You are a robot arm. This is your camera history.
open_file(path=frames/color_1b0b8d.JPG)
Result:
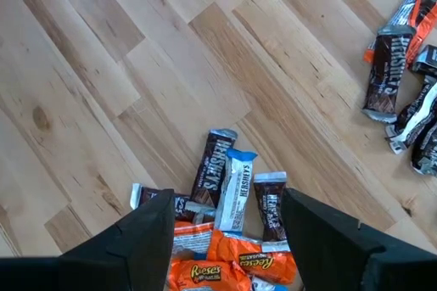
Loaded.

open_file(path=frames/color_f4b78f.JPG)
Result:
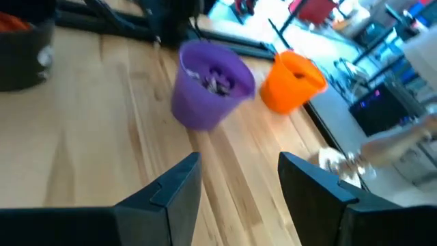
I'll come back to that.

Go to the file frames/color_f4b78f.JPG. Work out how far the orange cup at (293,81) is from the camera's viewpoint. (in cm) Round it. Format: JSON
{"estimate_cm": 52}
